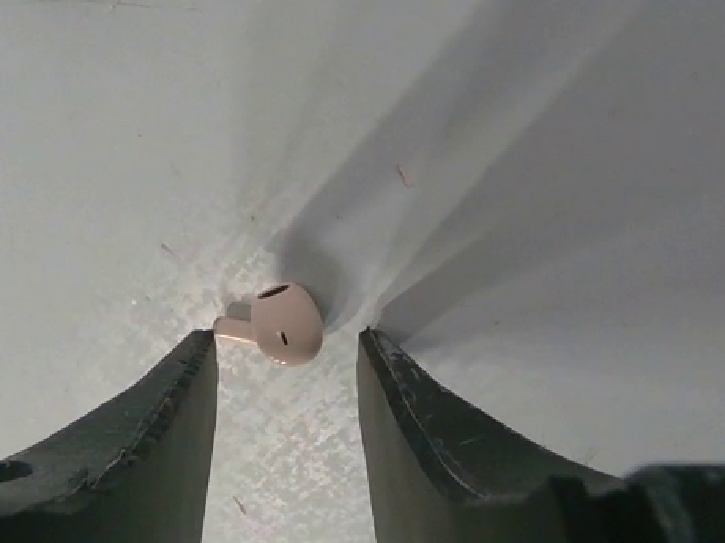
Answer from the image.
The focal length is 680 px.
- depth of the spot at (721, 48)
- 0.099 metres
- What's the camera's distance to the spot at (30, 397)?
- 0.223 metres
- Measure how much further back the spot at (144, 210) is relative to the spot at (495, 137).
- 0.039 metres
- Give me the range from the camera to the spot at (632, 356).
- 0.129 metres
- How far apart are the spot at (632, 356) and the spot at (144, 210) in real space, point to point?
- 0.109 metres
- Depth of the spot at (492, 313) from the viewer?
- 0.136 metres
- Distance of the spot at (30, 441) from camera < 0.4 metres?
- yes
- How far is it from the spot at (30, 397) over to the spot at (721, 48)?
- 0.219 metres
